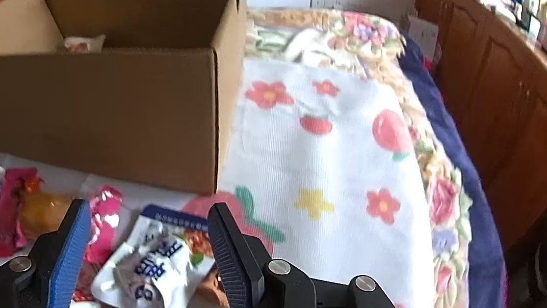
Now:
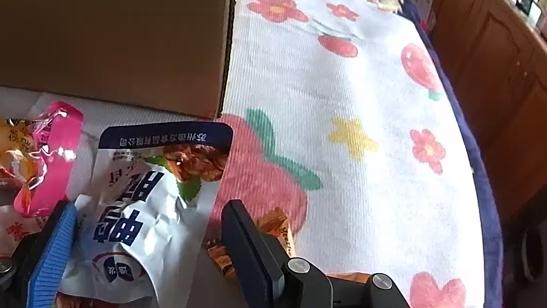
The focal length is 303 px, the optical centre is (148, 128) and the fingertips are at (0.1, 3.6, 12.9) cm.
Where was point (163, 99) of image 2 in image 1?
[173, 180]
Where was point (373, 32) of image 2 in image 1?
[350, 105]
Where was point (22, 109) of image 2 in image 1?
[75, 186]
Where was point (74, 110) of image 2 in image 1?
[115, 191]
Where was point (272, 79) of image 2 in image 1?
[257, 161]
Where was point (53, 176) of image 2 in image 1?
[104, 236]
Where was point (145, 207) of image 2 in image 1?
[169, 262]
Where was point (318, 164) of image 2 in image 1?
[283, 224]
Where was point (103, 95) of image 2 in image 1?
[130, 176]
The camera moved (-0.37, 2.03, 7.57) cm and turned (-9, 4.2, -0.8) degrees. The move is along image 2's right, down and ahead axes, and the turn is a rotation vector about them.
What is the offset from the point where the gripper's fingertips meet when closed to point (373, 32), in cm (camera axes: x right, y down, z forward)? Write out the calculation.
In image 1: (350, 105)
Lens distortion: too large to triangulate
Estimated depth ≈ 20.7 cm
Right of the camera ≈ 20.3 cm
Down from the camera ≈ -8.7 cm
Offset = (right, down, depth) − fingertips = (20.3, -8.7, 20.7) − (0.1, 3.6, 12.9) = (20.2, -12.3, 7.8) cm
If I closed now, would that point be between the fingertips? no
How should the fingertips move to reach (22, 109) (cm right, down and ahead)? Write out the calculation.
In image 1: (75, 186)
Lens distortion: too large to triangulate
Estimated depth ≈ 17.9 cm
Right of the camera ≈ -7.9 cm
Down from the camera ≈ -1.2 cm
Offset = (right, down, depth) − fingertips = (-7.9, -1.2, 17.9) − (0.1, 3.6, 12.9) = (-8.0, -4.8, 5.0) cm
If I closed now, would that point be between the fingertips? no
